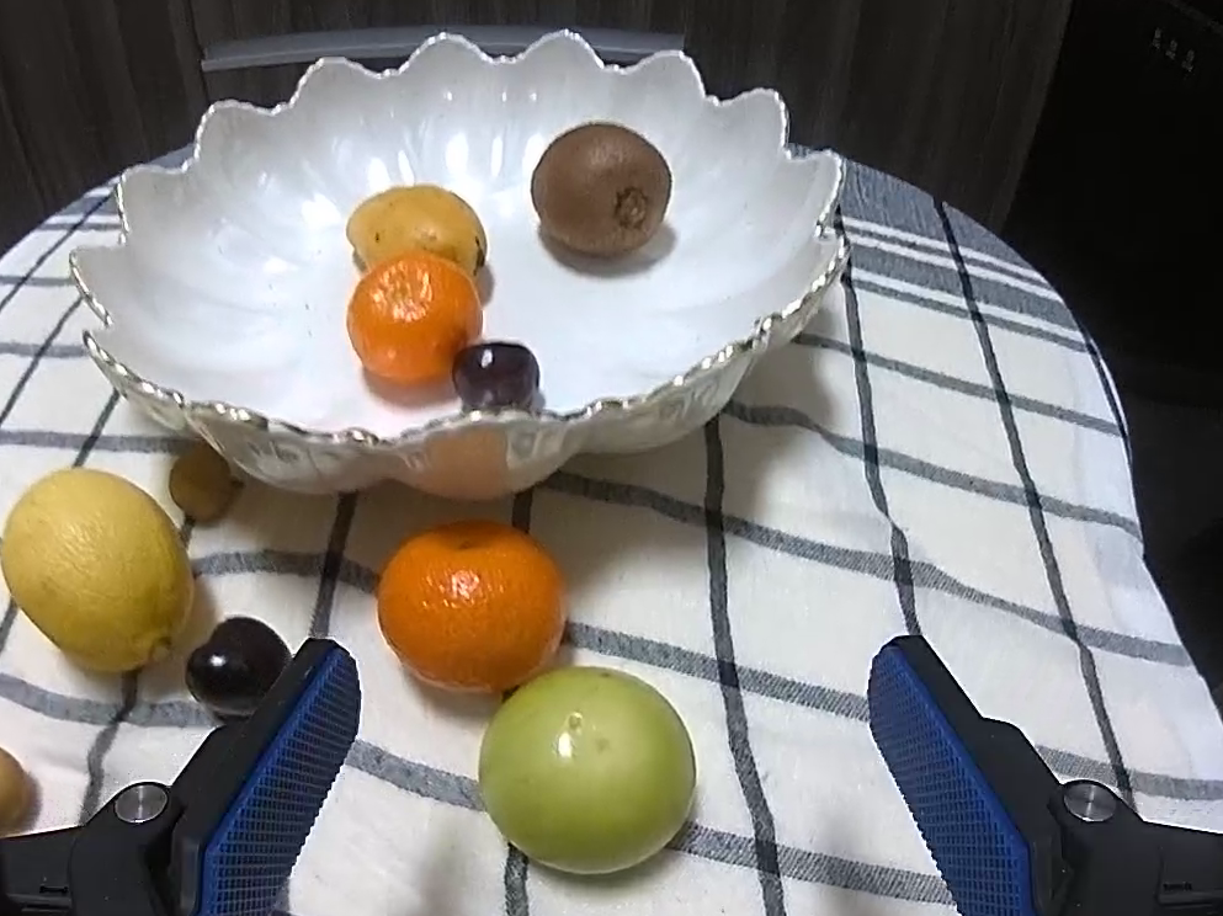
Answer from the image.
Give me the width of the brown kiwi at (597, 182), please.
5.7 centimeters.

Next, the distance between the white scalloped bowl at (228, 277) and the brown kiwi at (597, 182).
16.3 centimeters.

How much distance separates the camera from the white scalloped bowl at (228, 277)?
29.6 centimeters.

